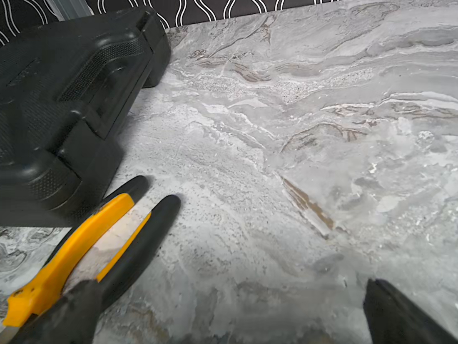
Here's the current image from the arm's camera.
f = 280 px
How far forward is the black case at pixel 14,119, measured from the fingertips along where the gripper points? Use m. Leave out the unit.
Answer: 0.136
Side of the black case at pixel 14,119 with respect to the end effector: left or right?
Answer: left
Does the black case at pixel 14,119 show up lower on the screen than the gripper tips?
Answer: no
